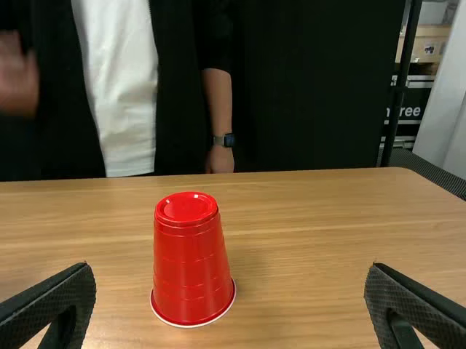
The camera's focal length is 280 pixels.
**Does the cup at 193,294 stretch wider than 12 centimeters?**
no

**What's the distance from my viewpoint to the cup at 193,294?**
26.7 centimeters

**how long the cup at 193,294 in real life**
13.4 centimeters

